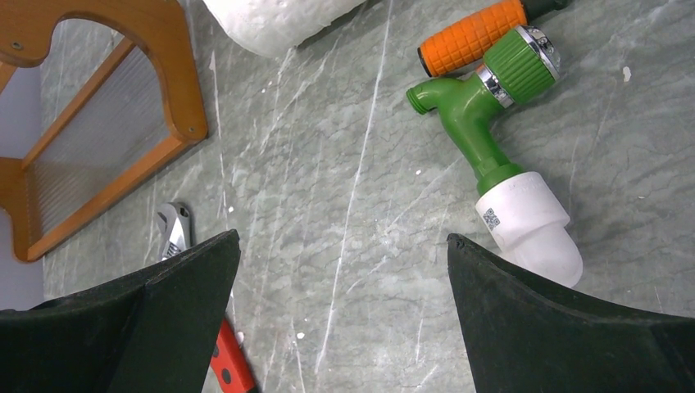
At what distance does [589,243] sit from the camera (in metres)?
0.20

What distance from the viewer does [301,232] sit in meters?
0.31

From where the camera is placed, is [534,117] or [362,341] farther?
[362,341]

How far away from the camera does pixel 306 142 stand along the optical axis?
1.020ft

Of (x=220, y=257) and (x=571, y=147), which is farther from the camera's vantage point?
(x=571, y=147)

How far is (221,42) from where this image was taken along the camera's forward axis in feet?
1.25

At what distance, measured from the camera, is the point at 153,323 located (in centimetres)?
8.8

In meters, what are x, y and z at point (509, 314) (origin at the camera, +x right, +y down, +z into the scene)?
(0.038, 0.030, 0.087)

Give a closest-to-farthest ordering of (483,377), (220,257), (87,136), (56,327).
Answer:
(56,327)
(483,377)
(220,257)
(87,136)

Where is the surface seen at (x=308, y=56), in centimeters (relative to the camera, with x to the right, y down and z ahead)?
(-4.0, -12.2, 31.3)

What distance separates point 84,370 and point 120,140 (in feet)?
1.62

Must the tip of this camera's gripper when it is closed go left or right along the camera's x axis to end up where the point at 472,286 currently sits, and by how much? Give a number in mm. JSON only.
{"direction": "right", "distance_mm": 44}

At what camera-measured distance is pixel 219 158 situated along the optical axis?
1.224ft

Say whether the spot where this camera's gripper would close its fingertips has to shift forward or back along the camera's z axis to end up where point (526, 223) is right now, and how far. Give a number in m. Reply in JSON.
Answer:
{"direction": "forward", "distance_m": 0.024}

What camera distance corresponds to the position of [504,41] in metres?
0.19

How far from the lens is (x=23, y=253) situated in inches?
23.42

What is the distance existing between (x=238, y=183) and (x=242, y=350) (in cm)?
16.3

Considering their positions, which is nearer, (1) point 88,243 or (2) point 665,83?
(2) point 665,83

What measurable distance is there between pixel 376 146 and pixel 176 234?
25.1 centimetres

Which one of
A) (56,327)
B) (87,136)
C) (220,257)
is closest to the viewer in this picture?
(56,327)

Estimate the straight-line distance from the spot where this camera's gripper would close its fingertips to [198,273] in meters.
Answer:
0.06

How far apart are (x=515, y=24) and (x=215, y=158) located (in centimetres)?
30.1

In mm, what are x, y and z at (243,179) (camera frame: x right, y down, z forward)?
(-110, -15, 352)

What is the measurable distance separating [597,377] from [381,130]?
0.23 m

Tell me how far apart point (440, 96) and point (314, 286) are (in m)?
0.18

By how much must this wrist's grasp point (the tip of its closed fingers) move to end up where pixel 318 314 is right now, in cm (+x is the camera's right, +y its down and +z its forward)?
(-2.4, 8.1, 14.6)

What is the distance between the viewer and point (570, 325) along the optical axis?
6.2 cm
